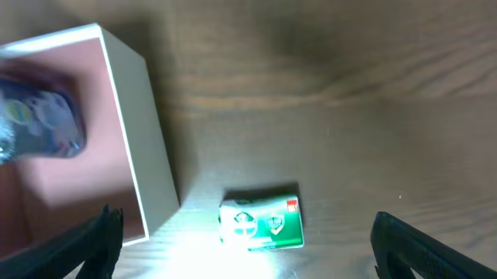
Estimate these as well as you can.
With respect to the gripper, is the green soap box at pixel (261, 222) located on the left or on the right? Right
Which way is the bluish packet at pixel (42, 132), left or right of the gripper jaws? Left
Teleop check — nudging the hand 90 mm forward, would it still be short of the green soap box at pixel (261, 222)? Yes
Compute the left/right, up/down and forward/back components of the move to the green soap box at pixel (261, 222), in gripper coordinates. Right by 15 mm, down by 122 mm, forward by 136 mm
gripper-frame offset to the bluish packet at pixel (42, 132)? Left by 200 mm, down by 25 mm, forward by 151 mm
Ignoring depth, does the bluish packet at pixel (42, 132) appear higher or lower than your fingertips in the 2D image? Higher
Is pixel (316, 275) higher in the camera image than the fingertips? No
